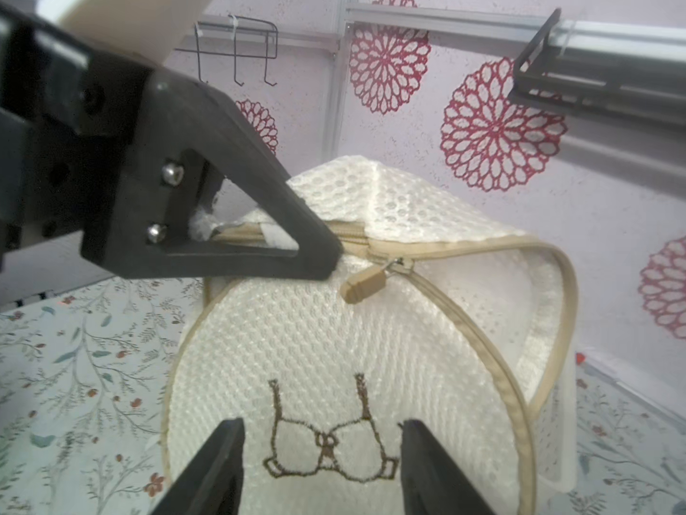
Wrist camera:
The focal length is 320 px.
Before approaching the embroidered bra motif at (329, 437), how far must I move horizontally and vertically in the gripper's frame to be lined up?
Right: 0.003 m, down: 0.034 m.
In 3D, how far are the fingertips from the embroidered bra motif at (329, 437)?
About 0.042 m.
